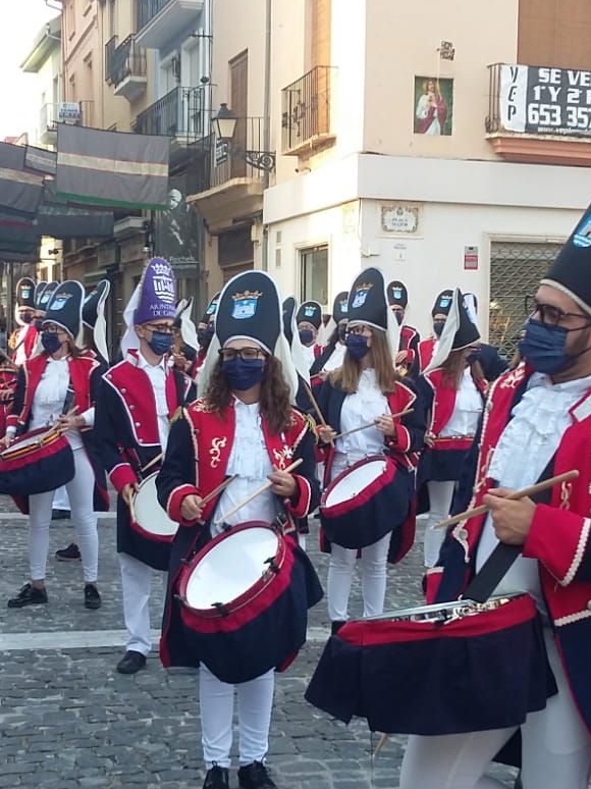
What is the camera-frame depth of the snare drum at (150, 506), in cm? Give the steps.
Edge pixels: (141, 480), (170, 542)
Actual size parallel to the image plane ~ 35.1 cm
Size in pixels = sqrt((170 - 141)**2 + (542 - 480)**2) = 68 px
Focal length ~ 1320 px
Distance from the camera = focal length * actual size / size in pixels = 1320 * 35.1 / 68 = 681.4 cm
